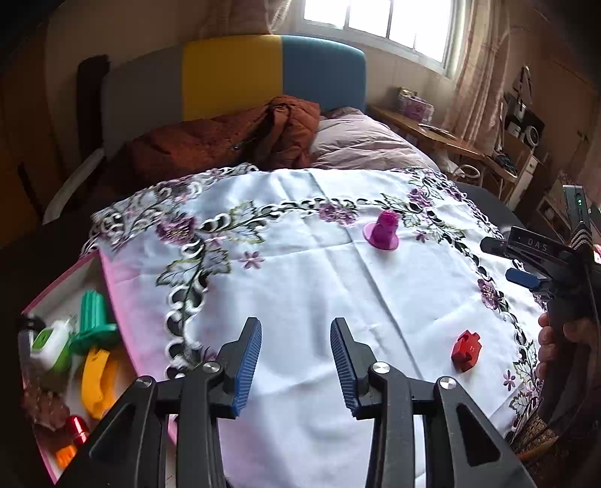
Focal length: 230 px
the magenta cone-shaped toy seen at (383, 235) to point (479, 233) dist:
264 millimetres
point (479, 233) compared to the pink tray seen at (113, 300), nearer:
the pink tray seen at (113, 300)
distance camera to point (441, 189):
460 millimetres
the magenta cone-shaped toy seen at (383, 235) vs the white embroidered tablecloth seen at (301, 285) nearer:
the white embroidered tablecloth
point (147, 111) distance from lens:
599 millimetres
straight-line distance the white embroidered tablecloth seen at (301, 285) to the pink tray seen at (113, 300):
203 millimetres
